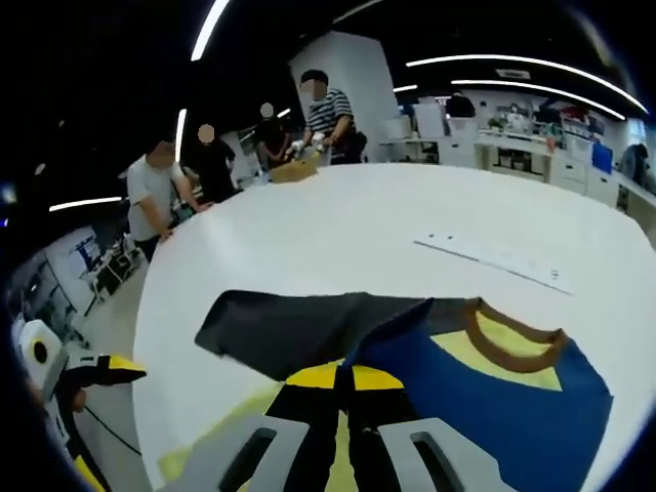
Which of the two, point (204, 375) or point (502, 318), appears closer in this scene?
point (502, 318)

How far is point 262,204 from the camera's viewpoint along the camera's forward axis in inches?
33.73

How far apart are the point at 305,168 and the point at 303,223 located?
674mm

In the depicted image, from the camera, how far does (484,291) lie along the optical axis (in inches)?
9.19

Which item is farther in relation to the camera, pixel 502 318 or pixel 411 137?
pixel 411 137

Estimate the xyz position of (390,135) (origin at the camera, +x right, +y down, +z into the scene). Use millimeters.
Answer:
(589, -1468, 2140)

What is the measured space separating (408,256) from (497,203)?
32.4 cm

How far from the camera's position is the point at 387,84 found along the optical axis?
228.1cm

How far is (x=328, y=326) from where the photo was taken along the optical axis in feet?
0.819

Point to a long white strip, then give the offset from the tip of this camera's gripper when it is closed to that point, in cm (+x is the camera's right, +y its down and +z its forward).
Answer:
(492, 258), offset (22.5, -6.3, 14.7)

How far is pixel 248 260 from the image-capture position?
0.453m

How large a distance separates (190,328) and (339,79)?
110.78 inches

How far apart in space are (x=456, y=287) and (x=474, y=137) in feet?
6.967

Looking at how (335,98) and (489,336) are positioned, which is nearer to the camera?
(489,336)

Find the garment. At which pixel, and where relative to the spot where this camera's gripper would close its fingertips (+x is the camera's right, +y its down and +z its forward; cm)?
[492, 410], offset (11.8, 6.8, -1.1)

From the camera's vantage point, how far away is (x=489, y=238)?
31.8cm

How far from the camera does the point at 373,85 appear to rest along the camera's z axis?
7.015 ft

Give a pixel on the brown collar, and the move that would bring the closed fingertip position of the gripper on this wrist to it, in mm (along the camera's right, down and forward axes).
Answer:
(513,349), offset (165, 31, 27)

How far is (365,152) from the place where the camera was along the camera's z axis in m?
2.291

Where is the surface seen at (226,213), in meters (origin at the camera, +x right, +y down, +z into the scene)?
(-0.545, -0.243, 0.936)

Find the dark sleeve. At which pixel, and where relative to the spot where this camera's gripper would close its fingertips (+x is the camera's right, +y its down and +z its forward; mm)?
(297, 328), offset (-61, 24, 130)
